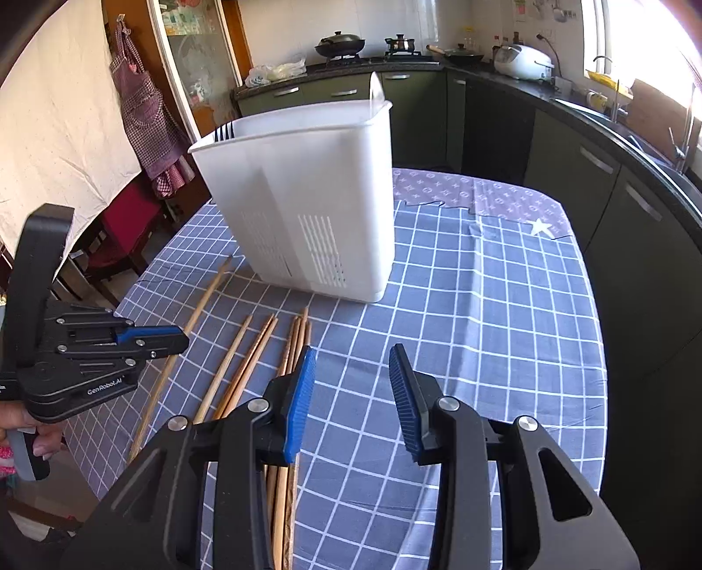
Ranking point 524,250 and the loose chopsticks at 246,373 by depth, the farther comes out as point 524,250.
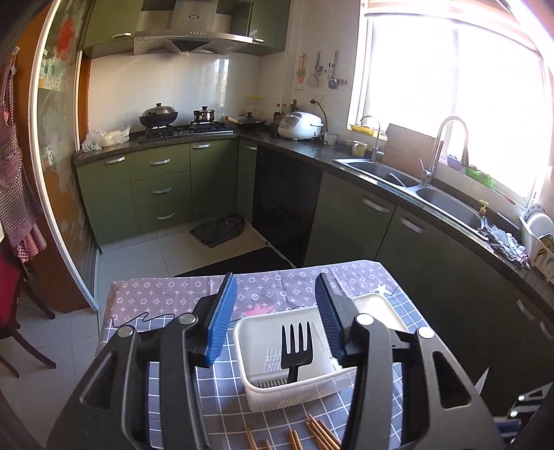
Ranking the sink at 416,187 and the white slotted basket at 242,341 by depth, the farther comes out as the sink.
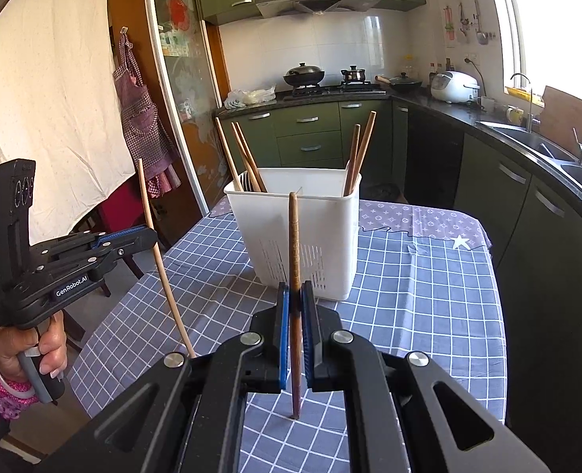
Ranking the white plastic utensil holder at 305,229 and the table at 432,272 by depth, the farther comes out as the table.
